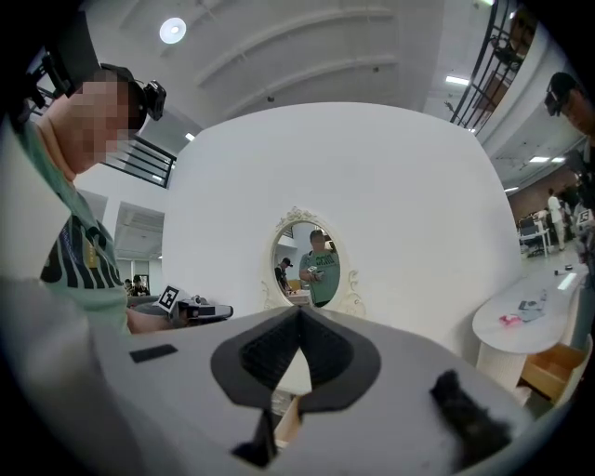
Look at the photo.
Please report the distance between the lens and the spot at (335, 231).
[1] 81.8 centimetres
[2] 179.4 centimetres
[1] 81.8 centimetres
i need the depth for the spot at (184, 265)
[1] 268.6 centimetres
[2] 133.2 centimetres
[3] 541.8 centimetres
[2] 133.2 centimetres
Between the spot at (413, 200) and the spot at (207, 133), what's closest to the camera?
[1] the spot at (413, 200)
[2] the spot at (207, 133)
[1] the spot at (413, 200)
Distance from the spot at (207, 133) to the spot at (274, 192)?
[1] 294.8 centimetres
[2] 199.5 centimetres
[2] 199.5 centimetres
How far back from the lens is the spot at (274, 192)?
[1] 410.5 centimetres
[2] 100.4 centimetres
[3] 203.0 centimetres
[2] 100.4 centimetres
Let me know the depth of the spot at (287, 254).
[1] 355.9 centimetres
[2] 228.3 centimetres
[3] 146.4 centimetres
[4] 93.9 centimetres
[4] 93.9 centimetres
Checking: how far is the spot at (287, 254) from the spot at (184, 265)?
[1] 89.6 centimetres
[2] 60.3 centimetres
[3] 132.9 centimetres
[3] 132.9 centimetres
